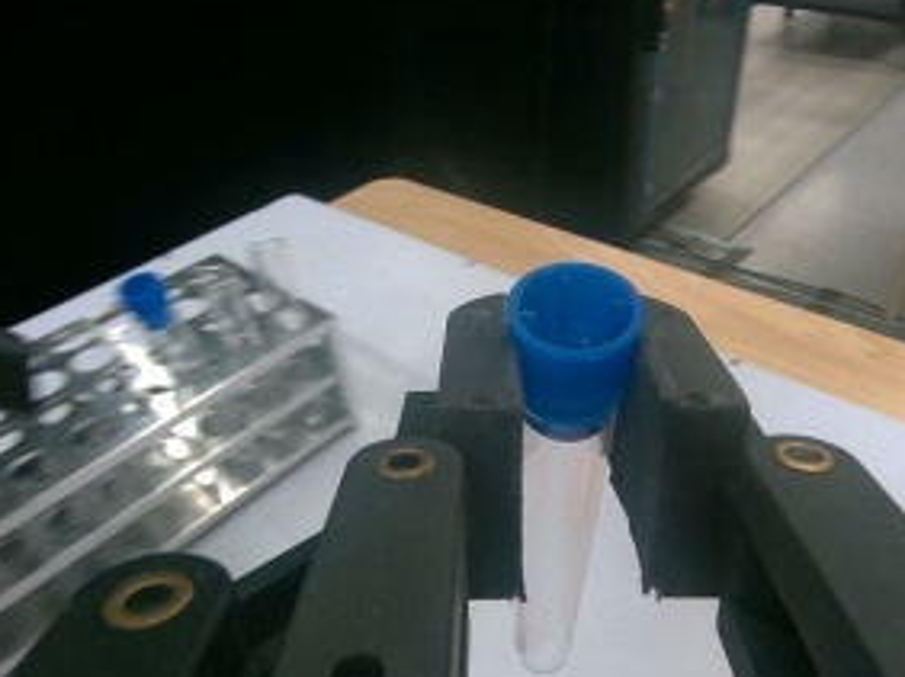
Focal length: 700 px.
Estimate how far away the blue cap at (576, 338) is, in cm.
9.3
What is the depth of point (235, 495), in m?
0.325
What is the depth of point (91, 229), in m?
1.023
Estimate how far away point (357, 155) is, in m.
1.438
